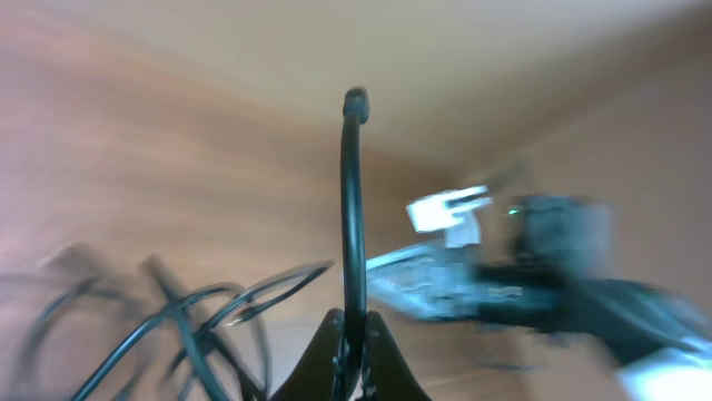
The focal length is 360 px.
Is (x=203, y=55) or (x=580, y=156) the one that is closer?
(x=203, y=55)

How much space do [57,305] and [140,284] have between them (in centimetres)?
7.9

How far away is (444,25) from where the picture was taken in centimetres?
57.8

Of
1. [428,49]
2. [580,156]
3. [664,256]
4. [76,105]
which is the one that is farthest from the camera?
[580,156]

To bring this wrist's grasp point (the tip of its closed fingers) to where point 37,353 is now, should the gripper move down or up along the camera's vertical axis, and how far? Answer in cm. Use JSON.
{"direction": "down", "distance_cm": 11.2}

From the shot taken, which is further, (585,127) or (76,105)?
(585,127)

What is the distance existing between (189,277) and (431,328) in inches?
18.90

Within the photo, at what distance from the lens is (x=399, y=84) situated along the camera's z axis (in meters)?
0.674

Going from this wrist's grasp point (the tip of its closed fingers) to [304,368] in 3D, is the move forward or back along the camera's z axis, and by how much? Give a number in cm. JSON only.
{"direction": "back", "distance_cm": 3.2}

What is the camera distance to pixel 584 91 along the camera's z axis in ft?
2.613

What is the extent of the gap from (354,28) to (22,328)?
1.784 feet

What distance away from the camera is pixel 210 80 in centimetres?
58.3

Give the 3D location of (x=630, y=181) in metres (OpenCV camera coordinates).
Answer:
(0.572, -0.043, 0.746)

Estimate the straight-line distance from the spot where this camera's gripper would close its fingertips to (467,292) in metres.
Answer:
0.246

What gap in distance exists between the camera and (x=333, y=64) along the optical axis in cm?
60.5

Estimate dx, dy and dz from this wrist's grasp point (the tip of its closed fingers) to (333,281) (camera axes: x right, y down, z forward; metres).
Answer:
(-0.040, 0.103, 0.528)

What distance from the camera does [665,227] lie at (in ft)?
2.260

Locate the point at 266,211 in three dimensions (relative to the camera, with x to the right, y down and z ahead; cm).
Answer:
(-15.0, 1.6, 60.2)

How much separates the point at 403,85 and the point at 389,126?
11.5cm

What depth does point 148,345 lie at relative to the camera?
40.5 cm

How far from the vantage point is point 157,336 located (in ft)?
1.359

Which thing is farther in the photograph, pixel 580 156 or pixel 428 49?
pixel 580 156

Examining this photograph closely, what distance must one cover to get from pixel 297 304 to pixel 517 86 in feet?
1.999

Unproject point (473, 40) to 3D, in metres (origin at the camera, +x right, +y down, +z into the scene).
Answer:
(0.201, -0.277, 0.618)

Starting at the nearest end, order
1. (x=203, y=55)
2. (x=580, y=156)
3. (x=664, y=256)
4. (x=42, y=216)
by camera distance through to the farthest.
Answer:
(x=42, y=216), (x=203, y=55), (x=664, y=256), (x=580, y=156)

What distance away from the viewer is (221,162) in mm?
589

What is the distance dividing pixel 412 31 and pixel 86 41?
47.1 centimetres
